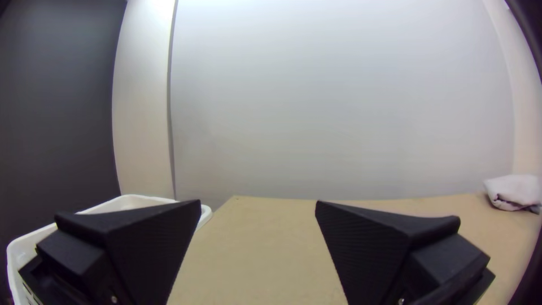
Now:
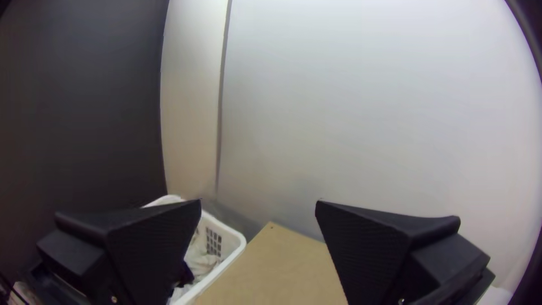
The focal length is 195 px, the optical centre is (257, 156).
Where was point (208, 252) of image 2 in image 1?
hidden
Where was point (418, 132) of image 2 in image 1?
[345, 56]
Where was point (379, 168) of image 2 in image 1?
[321, 97]
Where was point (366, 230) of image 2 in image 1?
on the gripper
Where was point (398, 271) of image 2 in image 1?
on the gripper
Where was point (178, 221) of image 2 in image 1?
on the gripper
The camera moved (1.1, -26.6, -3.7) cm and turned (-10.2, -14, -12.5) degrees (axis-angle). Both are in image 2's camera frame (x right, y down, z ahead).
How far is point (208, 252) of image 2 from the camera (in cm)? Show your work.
Match in image 1: hidden, so can't triangulate
Estimated depth ≈ 65.5 cm
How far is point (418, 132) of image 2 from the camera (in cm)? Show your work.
Match in image 1: (345, 56)
Lens distortion: too large to triangulate
Estimated depth ≈ 43.1 cm
